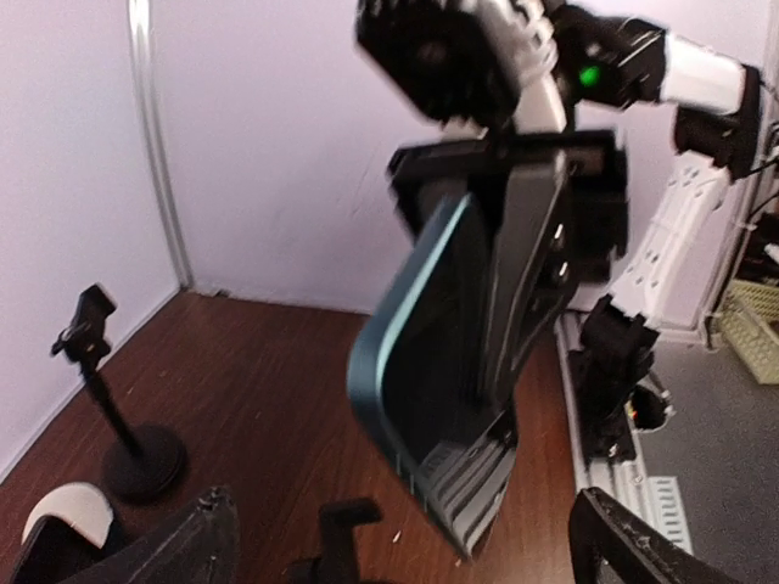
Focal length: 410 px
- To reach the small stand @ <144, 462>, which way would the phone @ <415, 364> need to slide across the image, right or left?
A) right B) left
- B
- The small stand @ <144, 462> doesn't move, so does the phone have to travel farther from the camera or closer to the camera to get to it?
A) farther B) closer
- A
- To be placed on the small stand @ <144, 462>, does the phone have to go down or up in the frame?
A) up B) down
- B
